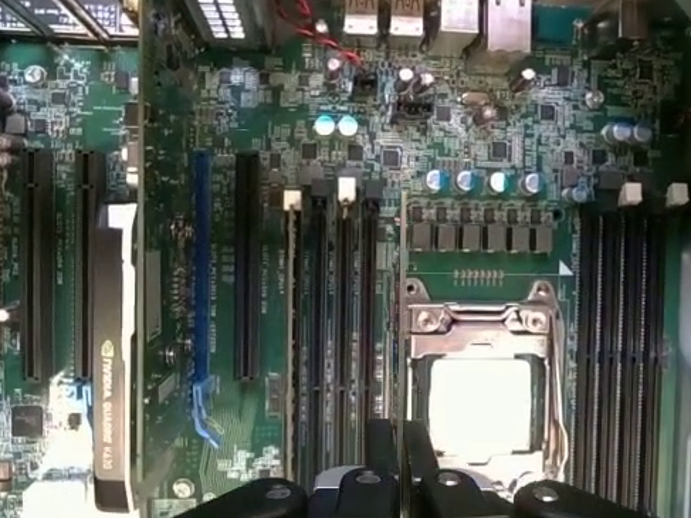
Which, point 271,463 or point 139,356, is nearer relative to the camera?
point 139,356

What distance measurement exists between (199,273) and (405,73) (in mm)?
113

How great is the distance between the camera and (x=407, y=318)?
0.229 m

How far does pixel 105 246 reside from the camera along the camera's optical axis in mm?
157

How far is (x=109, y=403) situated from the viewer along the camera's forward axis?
156 millimetres

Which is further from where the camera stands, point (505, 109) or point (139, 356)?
point (505, 109)

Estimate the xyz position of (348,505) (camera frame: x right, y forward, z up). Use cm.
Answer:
(0.1, 9.6, -4.3)

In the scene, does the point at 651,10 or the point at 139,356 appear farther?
the point at 651,10

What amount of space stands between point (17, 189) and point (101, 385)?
106mm

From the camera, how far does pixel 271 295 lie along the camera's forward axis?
0.747ft

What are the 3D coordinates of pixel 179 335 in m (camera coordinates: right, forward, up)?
(-0.057, 0.193, -0.026)

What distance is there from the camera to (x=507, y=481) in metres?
0.231

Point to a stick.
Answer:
(293,331)

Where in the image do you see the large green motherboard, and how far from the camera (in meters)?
(498, 132), 0.234 meters

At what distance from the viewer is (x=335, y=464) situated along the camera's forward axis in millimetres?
227

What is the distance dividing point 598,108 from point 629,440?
143 mm

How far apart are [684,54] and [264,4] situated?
0.597 feet

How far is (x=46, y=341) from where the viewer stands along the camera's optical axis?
217mm

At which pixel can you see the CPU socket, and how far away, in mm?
(484, 396), 228 mm

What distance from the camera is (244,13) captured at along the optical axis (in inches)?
7.50

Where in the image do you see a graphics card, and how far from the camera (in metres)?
[114,346], 0.157 metres
